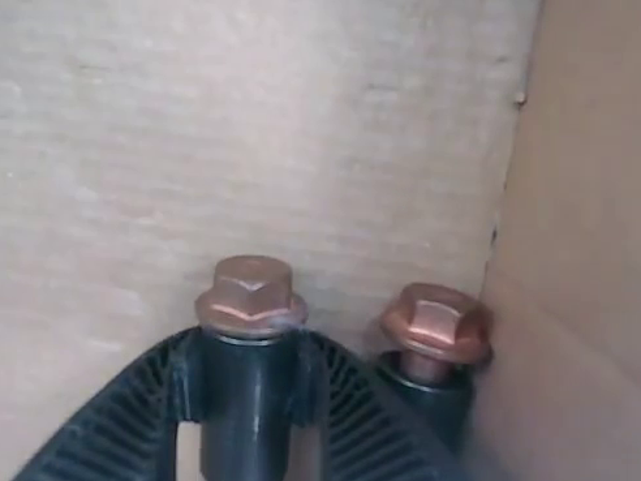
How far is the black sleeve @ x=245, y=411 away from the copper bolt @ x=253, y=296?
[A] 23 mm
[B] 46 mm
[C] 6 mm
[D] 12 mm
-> [A]
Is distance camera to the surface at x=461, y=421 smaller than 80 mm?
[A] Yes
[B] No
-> [B]
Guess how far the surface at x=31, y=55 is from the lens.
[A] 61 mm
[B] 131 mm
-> [B]
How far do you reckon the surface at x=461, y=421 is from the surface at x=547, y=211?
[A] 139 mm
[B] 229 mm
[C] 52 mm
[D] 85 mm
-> [C]
